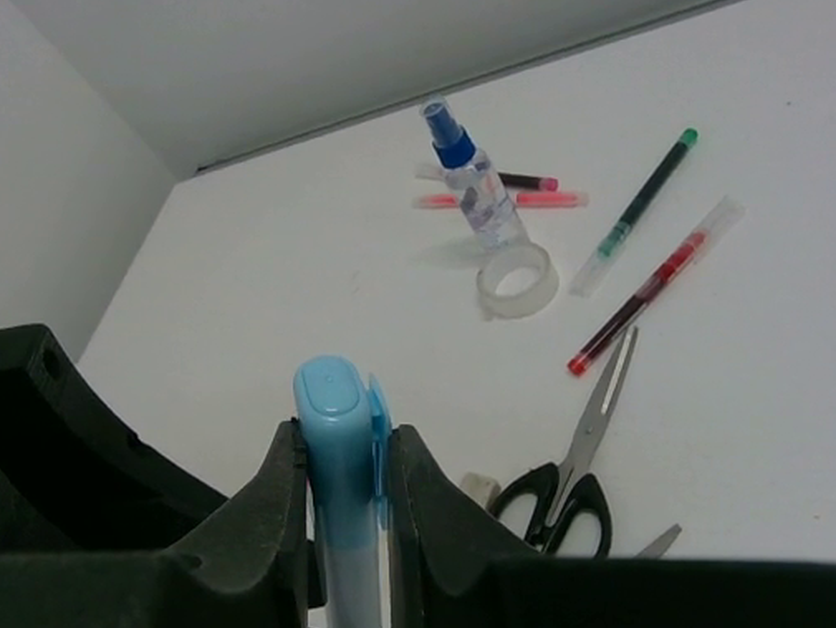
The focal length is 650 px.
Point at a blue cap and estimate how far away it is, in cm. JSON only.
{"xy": [454, 146], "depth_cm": 38.9}
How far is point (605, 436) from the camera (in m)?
0.35
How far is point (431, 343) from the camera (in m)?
0.45
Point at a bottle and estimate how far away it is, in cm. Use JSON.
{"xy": [472, 178], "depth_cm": 40.2}
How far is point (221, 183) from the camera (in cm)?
77.0
